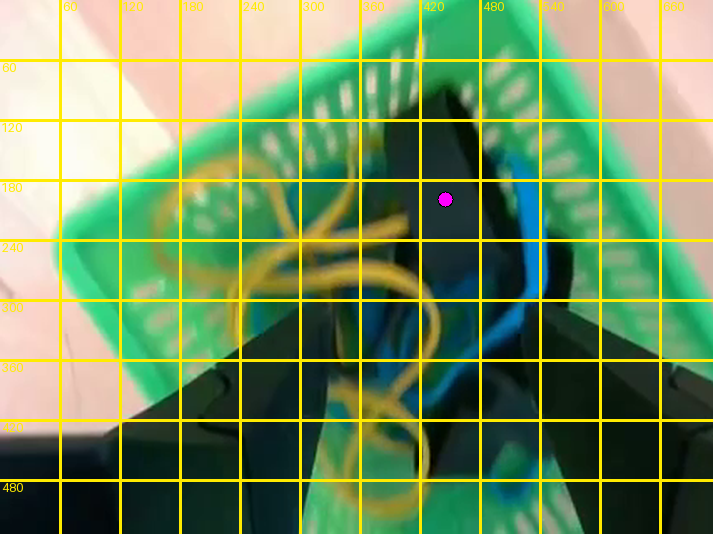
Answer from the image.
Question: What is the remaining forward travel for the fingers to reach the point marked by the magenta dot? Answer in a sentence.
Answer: It's 30 millimeters.

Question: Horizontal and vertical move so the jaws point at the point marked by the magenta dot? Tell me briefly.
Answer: 5 millimeters right and 17 millimeters up, then it's aligned.

